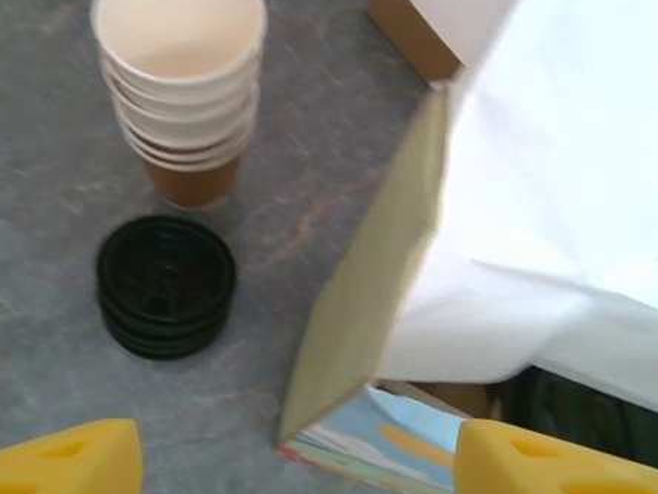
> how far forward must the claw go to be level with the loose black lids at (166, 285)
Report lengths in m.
0.258m
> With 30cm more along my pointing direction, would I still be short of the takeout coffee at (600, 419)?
no
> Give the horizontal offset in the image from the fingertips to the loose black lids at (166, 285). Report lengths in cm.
8.6cm to the left
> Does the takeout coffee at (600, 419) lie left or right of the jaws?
right
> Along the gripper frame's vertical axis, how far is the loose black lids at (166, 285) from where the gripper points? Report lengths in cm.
12.8cm down
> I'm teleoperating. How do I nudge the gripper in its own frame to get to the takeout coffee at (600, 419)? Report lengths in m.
0.154m to the right; 0.141m down; 0.154m forward
